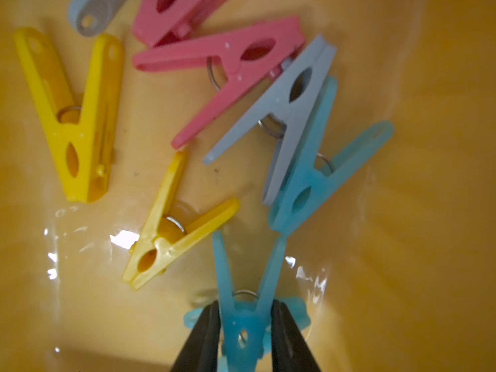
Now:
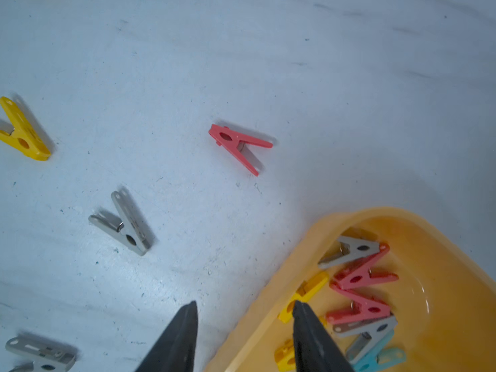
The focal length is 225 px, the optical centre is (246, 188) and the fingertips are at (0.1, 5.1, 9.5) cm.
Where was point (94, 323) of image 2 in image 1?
out of view
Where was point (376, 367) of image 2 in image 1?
[328, 184]
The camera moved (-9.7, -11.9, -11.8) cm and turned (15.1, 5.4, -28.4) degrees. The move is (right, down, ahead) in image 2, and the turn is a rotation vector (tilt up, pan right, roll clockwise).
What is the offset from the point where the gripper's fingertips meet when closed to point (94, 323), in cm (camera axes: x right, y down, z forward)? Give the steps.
In image 1: out of view, so can't triangulate
Depth ≈ 20.1 cm
Right of the camera ≈ -13.6 cm
Down from the camera ≈ 11.3 cm
From the fingertips = (right, down, depth) − fingertips = (-13.6, 11.3, 20.1) − (0.1, 5.1, 9.5) = (-13.7, 6.2, 10.6) cm
Between the fingers? no
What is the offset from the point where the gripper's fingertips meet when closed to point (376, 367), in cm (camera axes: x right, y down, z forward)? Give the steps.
In image 1: (328, 184)
Lens distortion: small, but non-square pixels can throw off triangulation
Depth ≈ 20.3 cm
Right of the camera ≈ 11.8 cm
Down from the camera ≈ 15.1 cm
From the fingertips = (right, down, depth) − fingertips = (11.8, 15.1, 20.3) − (0.1, 5.1, 9.5) = (11.7, 10.0, 10.8) cm
Between the fingers? no
